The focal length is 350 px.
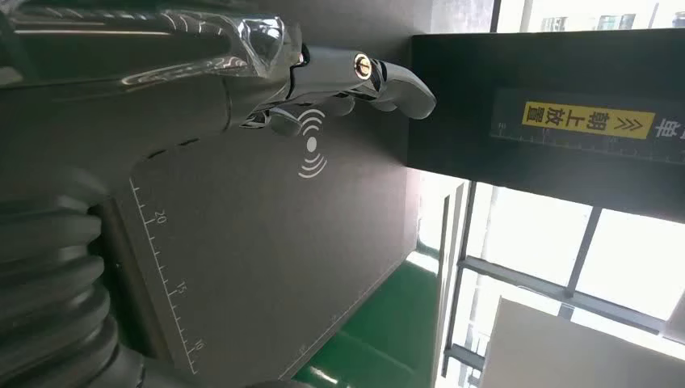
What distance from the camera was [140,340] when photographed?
0.663ft
